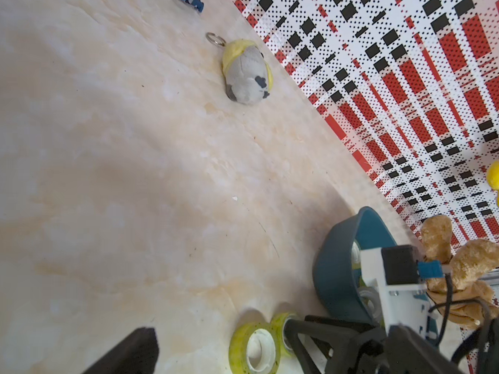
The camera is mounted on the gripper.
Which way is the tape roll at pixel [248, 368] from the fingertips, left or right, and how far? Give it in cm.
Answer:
left 1.8 centimetres
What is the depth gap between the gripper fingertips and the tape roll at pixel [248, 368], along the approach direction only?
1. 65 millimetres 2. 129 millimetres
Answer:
1. 65 millimetres
